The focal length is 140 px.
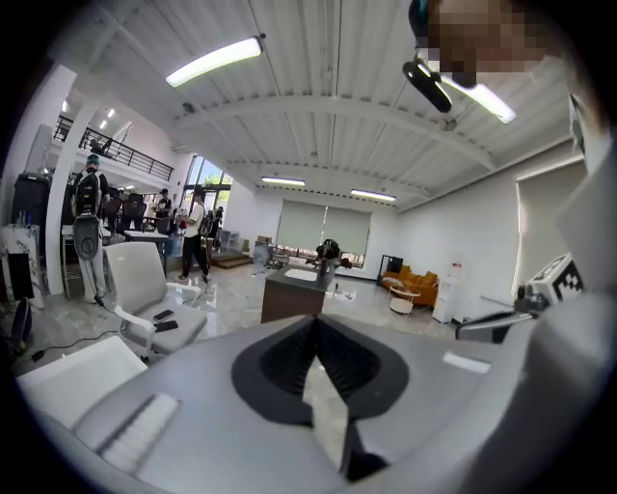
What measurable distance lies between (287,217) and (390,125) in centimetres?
358.7

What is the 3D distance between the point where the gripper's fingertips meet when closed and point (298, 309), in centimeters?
102.3

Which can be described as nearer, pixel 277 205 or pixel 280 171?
pixel 280 171

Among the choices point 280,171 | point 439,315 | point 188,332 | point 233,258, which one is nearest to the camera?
point 188,332

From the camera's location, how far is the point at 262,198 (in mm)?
4442

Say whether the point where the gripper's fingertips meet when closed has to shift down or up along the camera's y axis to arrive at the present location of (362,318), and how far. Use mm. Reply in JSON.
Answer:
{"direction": "down", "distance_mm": 1111}

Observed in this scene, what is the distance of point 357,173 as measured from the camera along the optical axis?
10.424ft

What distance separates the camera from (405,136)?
166.9 centimetres

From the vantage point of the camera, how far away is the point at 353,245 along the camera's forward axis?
14.648 ft

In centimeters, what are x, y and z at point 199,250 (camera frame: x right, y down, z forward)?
(-209.2, 9.1, 229.2)

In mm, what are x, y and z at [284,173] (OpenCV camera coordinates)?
(-670, -1788, 3332)

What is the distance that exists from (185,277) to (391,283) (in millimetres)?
4847

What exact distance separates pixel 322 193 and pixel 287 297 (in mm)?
3940

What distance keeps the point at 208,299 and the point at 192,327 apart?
1374 millimetres

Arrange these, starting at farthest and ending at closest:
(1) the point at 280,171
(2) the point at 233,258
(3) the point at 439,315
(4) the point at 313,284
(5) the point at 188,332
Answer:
1. (2) the point at 233,258
2. (1) the point at 280,171
3. (3) the point at 439,315
4. (4) the point at 313,284
5. (5) the point at 188,332

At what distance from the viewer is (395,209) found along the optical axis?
432.3 centimetres

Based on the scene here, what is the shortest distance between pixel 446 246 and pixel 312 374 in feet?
11.580

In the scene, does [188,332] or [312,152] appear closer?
[188,332]

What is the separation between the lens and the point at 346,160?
9.048ft

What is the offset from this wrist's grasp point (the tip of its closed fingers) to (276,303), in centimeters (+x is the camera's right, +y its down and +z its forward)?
(-28.1, 38.9, 93.5)

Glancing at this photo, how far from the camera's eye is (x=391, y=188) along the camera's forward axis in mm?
3137

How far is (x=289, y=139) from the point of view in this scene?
2299 millimetres

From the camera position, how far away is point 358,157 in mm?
2571

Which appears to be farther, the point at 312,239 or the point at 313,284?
the point at 312,239

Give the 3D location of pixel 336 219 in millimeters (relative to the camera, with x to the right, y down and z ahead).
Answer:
(776, -811, 4435)

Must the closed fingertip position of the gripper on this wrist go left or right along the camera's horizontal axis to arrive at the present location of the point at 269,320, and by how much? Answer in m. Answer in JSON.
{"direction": "left", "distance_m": 0.346}

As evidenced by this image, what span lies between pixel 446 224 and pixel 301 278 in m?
3.547
